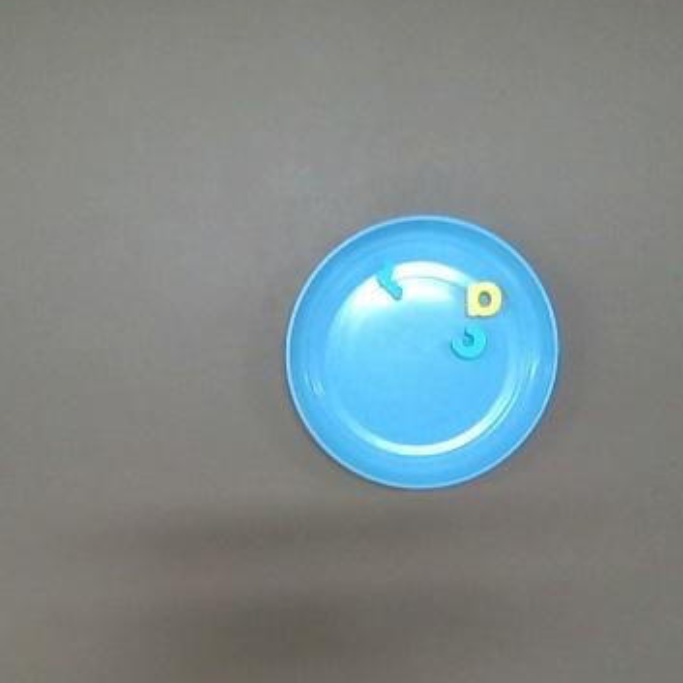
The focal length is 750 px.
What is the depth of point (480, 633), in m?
0.600
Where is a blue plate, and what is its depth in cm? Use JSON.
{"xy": [420, 343], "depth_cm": 56.1}
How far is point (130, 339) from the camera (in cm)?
57.7
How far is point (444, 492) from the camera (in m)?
0.585
